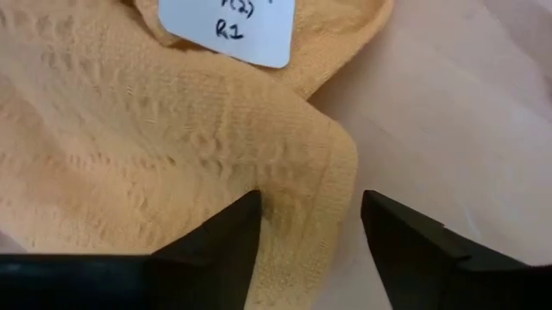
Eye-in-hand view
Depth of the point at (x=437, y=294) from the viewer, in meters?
0.060 m

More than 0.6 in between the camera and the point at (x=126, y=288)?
yep

